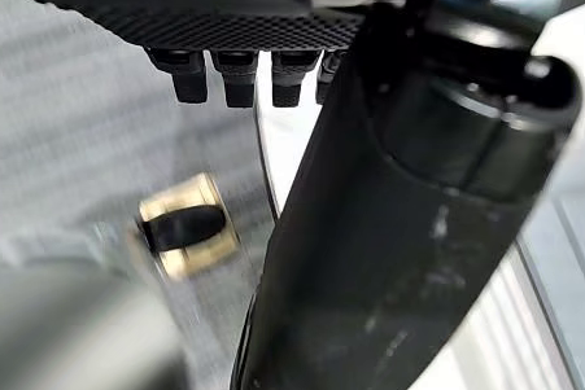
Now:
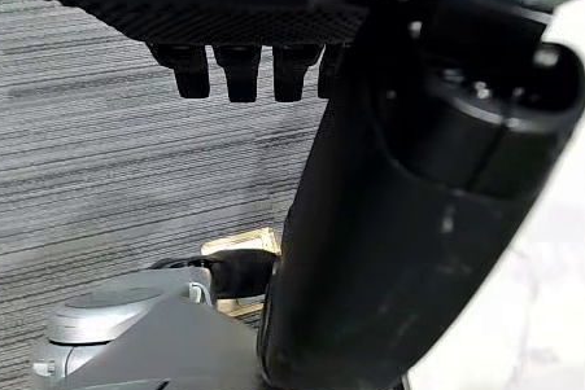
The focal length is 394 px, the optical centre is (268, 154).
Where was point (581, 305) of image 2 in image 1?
hidden
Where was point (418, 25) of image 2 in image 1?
on the gripper
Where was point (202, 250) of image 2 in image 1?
[141, 215]
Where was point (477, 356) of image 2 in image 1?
hidden
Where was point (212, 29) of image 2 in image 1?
on the gripper
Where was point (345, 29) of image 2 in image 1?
on the gripper
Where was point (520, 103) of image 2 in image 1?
on the gripper
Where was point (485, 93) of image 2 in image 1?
on the gripper
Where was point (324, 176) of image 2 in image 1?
on the gripper
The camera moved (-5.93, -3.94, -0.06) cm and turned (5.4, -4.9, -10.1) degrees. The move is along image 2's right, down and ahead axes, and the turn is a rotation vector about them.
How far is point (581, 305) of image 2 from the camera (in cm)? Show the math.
Match in image 1: hidden, so can't triangulate
Depth by eye: about 26.9 cm
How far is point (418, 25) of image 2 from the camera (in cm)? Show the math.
Match in image 1: it moves with the camera, so can't triangulate
Depth by eye: about 5.4 cm
